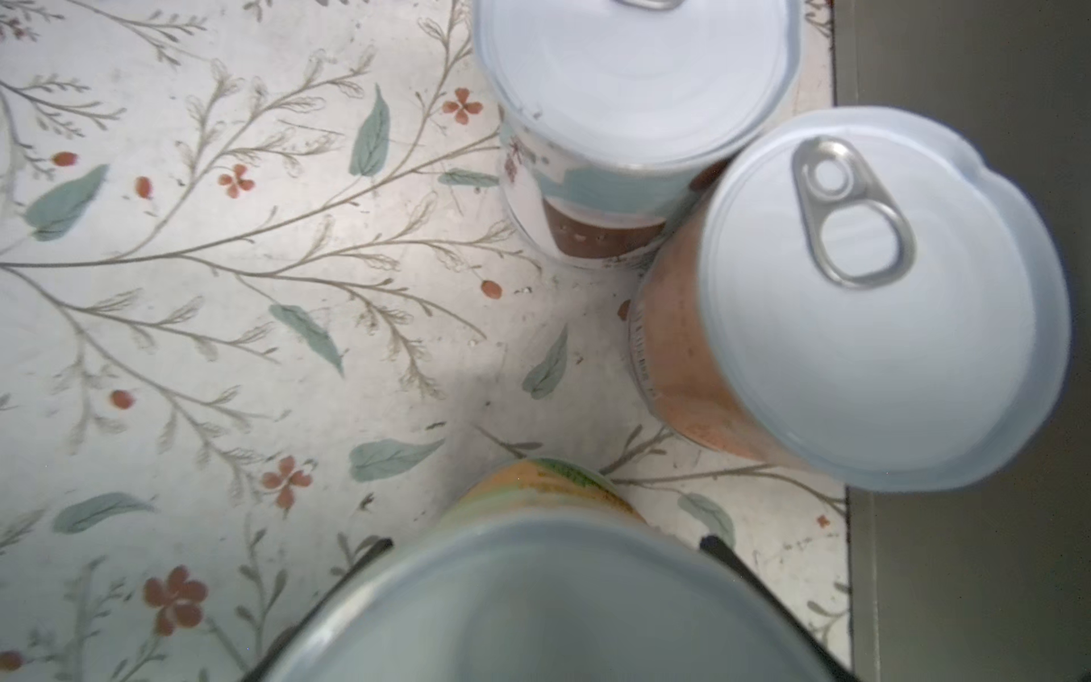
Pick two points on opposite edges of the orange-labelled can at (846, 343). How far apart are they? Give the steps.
True size: about 7.5 cm
Edge pixels: (814, 468), (908, 113)
Size in the image = sqrt((908 - 814)^2 + (468 - 113)^2) = 367 px
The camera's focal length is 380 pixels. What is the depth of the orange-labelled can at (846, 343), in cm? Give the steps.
Distance = focal length * true size / size in the image = 380 * 7.5 / 367 = 7.8 cm
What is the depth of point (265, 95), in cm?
14.7
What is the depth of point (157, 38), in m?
0.149
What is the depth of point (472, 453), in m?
0.131
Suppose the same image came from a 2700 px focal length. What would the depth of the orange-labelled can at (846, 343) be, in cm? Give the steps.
Distance = focal length * true size / size in the image = 2700 * 7.5 / 367 = 55.2 cm
